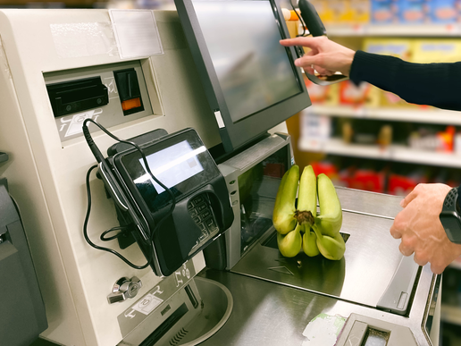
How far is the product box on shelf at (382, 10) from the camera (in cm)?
246.7
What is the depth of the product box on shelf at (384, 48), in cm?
252.2
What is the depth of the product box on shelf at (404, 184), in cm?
269.7
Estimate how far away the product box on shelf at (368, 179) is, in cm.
276.8
